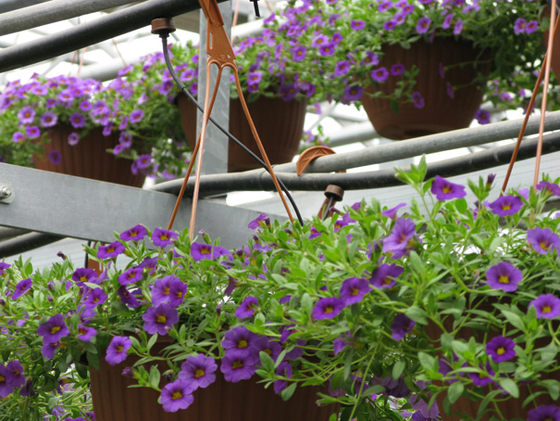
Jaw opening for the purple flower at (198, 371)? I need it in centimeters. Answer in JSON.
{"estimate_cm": 3.6}
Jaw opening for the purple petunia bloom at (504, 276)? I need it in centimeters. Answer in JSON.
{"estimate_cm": 3.1}
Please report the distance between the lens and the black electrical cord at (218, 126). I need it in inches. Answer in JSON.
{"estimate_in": 57.9}
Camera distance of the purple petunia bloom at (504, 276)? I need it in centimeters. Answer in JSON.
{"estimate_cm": 110.5}
